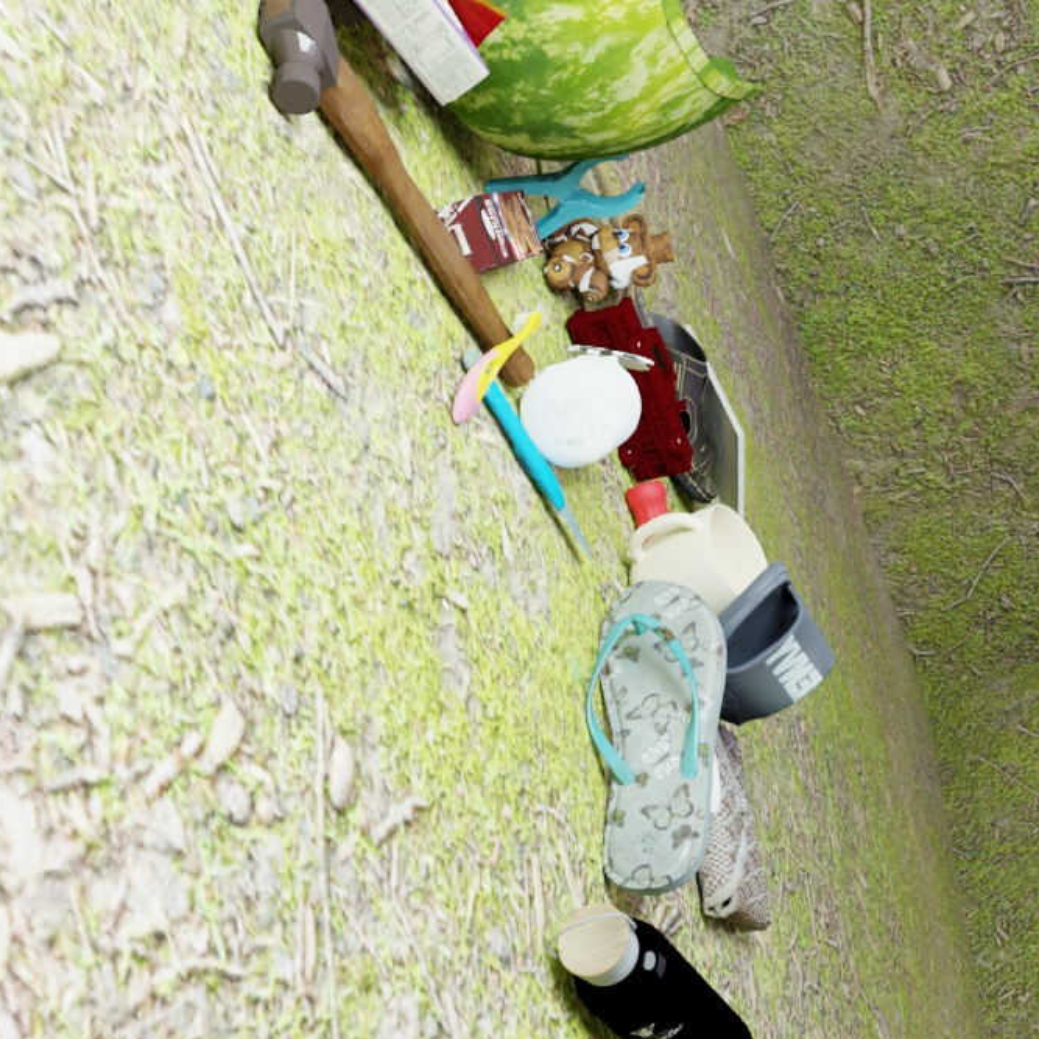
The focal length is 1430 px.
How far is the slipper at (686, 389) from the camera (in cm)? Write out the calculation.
Edges: (665, 316), (707, 502)
Physical size across the view ≈ 19.9 cm
Size in the image = sqrt((707 - 665)^2 + (502 - 316)^2) = 191 px
Distance = focal length * physical size / size in the image = 1430 * 19.9 / 191 = 149.0 cm
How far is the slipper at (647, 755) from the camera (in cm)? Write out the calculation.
Edges: (665, 581), (635, 893)
Physical size across the view ≈ 22.0 cm
Size in the image = sqrt((665 - 635)^2 + (893 - 581)^2) = 313 px
Distance = focal length * physical size / size in the image = 1430 * 22.0 / 313 = 100.5 cm
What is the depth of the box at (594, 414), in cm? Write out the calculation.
Edges: (519, 406), (642, 406)
Physical size across the view ≈ 9.5 cm
Size in the image = 642 - 519 = 123 px
Distance = focal length * physical size / size in the image = 1430 * 9.5 / 123 = 110.4 cm
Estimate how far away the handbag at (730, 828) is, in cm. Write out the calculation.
Edges: (717, 729), (754, 931)
Physical size across the view ≈ 17.5 cm
Size in the image = sqrt((754 - 717)^2 + (931 - 729)^2) = 205 px
Distance = focal length * physical size / size in the image = 1430 * 17.5 / 205 = 122.1 cm
